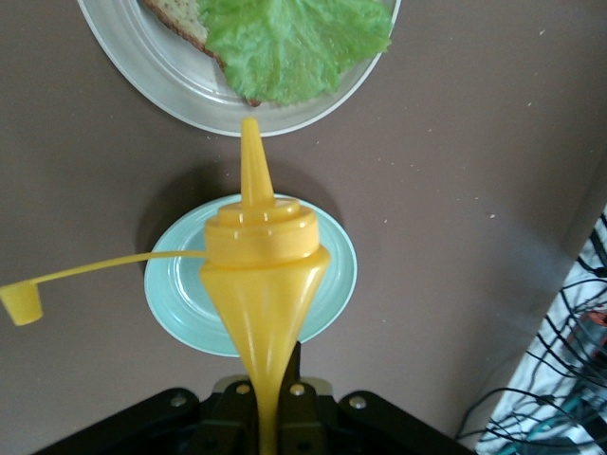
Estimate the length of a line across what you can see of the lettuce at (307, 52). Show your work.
True size ≈ 11.5 cm
Endpoints: (212, 52), (384, 52)
Size in the image = 384 − 212 = 172 px
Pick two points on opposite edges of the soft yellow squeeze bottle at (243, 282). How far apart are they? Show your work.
True size ≈ 3.8 cm
Endpoints: (200, 270), (310, 301)
Size in the image = √((310 − 200)² + (301 − 270)²) = 114 px
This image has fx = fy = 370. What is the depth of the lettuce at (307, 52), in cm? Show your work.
Distance = focal length × true size / size in the image = 370 × 11.5 / 172 = 24.7 cm
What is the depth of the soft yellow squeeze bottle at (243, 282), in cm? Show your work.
Distance = focal length × true size / size in the image = 370 × 3.8 / 114 = 12.3 cm
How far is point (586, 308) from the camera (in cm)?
45.8
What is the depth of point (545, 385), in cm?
52.2
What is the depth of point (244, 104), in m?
0.27
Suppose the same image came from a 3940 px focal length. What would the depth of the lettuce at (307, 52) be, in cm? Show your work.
Distance = focal length × true size / size in the image = 3940 × 11.5 / 172 = 263.4 cm
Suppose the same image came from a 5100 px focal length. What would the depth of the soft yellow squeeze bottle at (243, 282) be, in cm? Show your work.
Distance = focal length × true size / size in the image = 5100 × 3.8 / 114 = 170.0 cm
